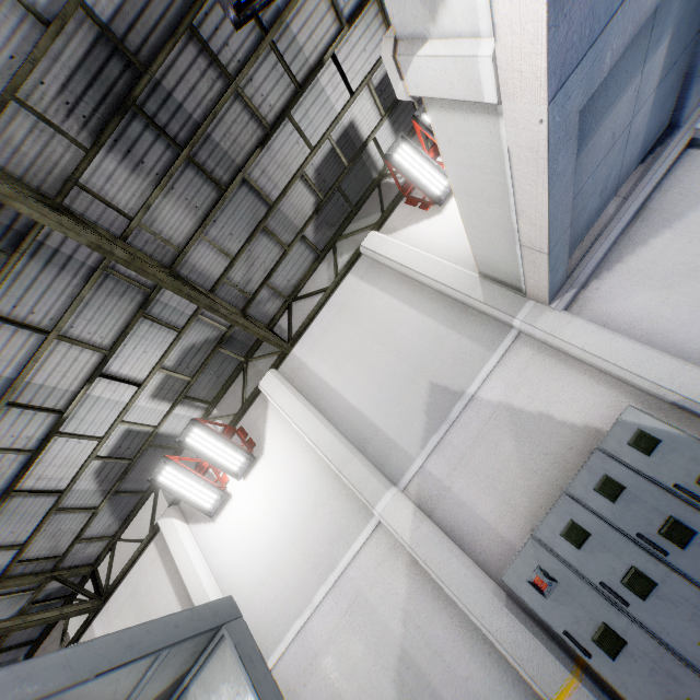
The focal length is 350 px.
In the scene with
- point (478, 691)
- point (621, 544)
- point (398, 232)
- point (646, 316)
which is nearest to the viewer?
point (621, 544)

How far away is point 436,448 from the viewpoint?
600cm

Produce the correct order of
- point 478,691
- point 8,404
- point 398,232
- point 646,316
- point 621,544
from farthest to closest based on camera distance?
point 398,232 → point 8,404 → point 646,316 → point 478,691 → point 621,544

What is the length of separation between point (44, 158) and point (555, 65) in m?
6.21

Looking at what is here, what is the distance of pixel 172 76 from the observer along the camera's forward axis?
17.5ft

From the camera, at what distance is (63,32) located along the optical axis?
14.5ft

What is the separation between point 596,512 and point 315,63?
8.57 meters

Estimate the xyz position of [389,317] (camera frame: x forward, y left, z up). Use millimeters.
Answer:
(7340, -837, 677)

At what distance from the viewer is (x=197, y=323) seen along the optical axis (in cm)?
765

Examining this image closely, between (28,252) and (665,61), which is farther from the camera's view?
(28,252)

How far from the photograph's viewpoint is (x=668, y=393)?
464 centimetres

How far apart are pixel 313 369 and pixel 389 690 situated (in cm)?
550

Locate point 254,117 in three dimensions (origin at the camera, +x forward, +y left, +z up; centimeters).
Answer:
(638, 174, 423)

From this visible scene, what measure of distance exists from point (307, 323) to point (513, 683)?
7.01 metres

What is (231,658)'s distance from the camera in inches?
169

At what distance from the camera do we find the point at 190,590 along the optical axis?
7.11 metres

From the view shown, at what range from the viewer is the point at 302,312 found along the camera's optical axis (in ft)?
28.4

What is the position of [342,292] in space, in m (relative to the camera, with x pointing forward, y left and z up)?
(8.18, 0.17, 1.34)

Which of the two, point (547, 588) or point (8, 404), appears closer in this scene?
point (547, 588)

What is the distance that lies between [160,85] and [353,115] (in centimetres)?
397

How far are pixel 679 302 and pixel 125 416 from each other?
1022 centimetres

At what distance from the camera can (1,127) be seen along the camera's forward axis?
4.47 m

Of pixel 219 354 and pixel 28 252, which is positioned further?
pixel 219 354
